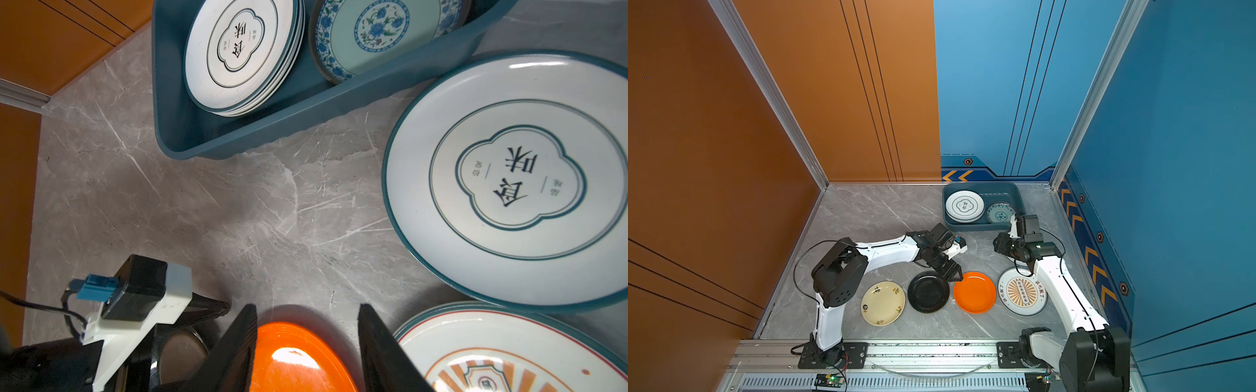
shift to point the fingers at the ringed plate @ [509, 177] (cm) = right 16.3, up 1.8
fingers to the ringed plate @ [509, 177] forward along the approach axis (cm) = 9.7
